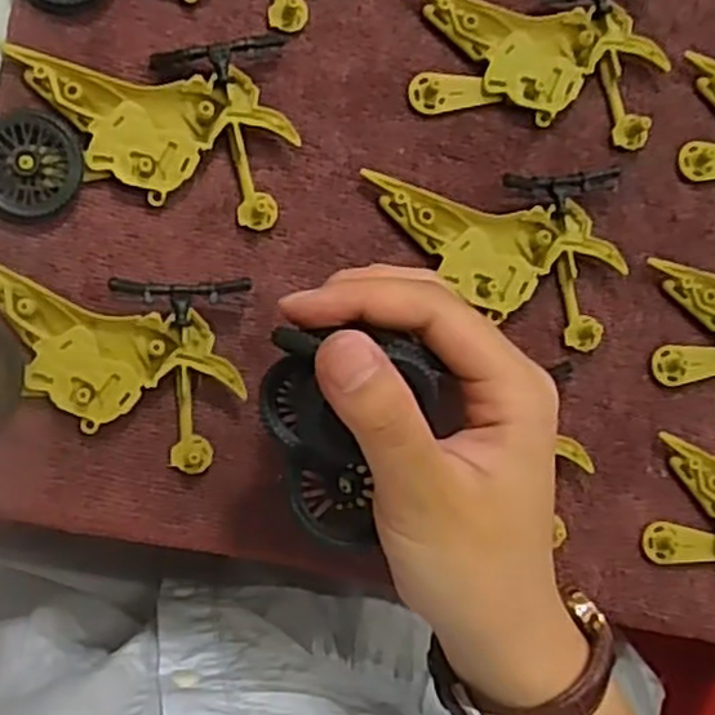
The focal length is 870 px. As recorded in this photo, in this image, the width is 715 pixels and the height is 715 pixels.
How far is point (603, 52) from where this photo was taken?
13.91 inches

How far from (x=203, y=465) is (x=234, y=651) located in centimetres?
8.6

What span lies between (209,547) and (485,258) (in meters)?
0.151

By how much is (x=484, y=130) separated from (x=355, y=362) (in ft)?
0.553

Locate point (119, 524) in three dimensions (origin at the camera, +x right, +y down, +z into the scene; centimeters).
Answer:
(-8.7, 6.1, 30.9)

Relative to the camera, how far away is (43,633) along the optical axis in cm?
35.1

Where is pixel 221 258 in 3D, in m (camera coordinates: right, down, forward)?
(-0.051, -0.036, 0.319)

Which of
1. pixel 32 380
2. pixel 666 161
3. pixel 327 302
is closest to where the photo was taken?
pixel 327 302

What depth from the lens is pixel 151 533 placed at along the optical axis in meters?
0.313

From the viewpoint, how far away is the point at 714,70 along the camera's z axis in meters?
0.365

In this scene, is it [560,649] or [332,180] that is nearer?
[560,649]

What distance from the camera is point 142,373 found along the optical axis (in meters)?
0.304

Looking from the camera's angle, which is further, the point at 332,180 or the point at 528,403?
the point at 332,180

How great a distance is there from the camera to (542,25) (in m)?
0.350

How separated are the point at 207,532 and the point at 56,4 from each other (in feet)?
0.654

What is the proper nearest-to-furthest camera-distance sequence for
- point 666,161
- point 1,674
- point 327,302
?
point 327,302 < point 1,674 < point 666,161

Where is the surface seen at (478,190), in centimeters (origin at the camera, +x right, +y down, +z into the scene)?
(4.6, -6.5, 34.8)

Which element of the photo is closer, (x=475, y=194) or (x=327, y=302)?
(x=327, y=302)

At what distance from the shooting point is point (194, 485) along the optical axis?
0.314 m

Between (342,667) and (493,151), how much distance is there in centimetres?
21.6

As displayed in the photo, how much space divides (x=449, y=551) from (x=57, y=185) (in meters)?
0.185

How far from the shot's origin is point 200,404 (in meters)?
0.311

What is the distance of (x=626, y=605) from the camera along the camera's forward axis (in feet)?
1.155
